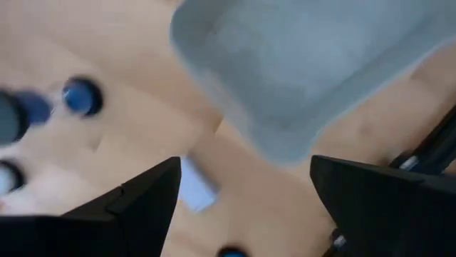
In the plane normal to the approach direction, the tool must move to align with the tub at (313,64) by 0.072 m to the right and 0.035 m up.
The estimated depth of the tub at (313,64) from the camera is 0.222 m.
